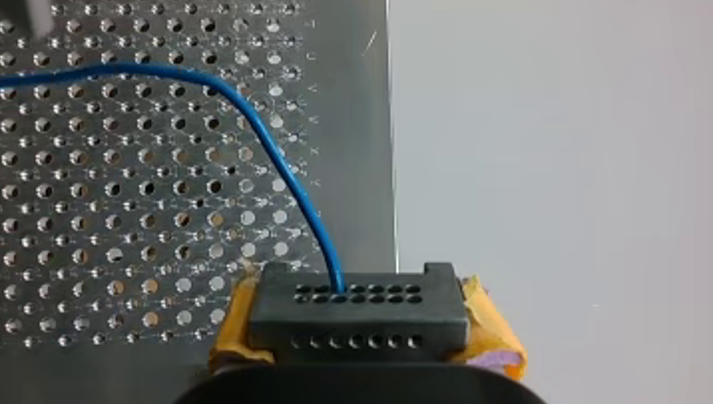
From the surface at x=449, y=96, how far is the surface at x=502, y=198?
=> 7.5 cm
From the surface at x=413, y=269, how far is the surface at x=94, y=391?
=> 20.9 cm
From the surface at x=237, y=219, how far is the surface at x=64, y=132?
=> 11.6 cm
Need depth of the surface at x=413, y=269 from the camera.
=> 38.9 cm
Could you estimate how far the surface at x=361, y=74 is from the camera?
=> 38.2 cm
How far is the surface at x=237, y=219 from where the picture was taken?
=> 37.0 cm
Find the distance between the surface at x=64, y=132 and the camera.
=> 36.3 cm
